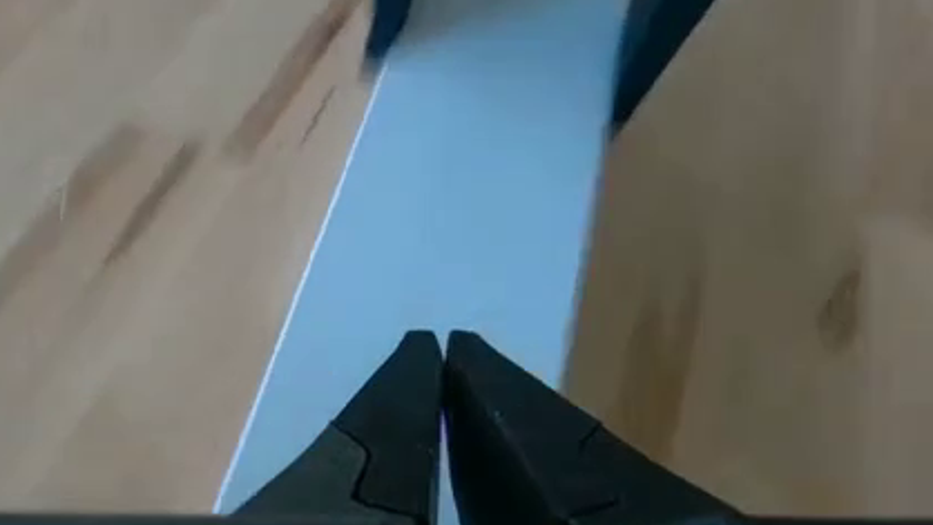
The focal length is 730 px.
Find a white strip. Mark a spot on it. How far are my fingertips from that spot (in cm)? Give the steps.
Where the fingertips would meet: at (435, 369), depth ≈ 11.0 cm
White strip: at (449, 246), depth ≈ 12.4 cm
Forward = object depth - fingertip depth = 12.4 - 11.0 = 1.4 cm
Right of the fingertips ≈ 0.4 cm
Down from the fingertips ≈ -1.8 cm
Straight-line distance = sqrt(forward^2 + right^2 + down^2) = sqrt(1.4^2 + 0.4^2 + (-1.8)^2) = 2.3 cm
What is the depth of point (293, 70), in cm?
23.4
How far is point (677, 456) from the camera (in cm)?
18.0
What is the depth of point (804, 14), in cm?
27.5
